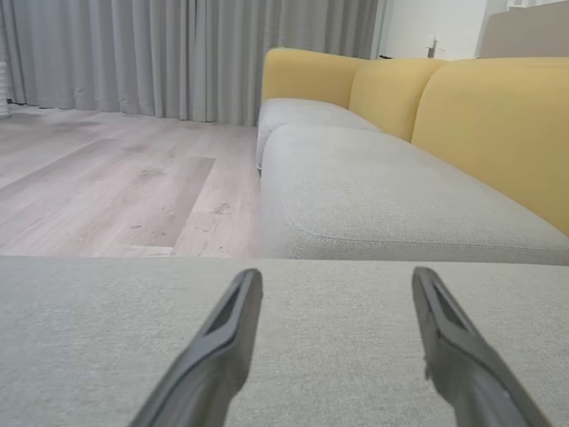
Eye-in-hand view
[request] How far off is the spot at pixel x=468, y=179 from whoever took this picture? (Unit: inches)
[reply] The spot at pixel x=468, y=179 sits about 35.0 in away.
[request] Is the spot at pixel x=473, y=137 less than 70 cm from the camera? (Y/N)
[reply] N
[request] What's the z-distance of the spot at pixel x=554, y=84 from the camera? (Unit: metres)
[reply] I'd estimate 0.810 m.
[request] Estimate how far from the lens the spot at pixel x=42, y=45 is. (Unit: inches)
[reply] Approximately 130.7 in.
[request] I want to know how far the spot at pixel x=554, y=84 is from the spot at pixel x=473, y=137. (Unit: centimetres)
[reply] Looks like 29.9 cm.
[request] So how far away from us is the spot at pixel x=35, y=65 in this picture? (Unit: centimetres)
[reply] Estimated at 336.2 cm.
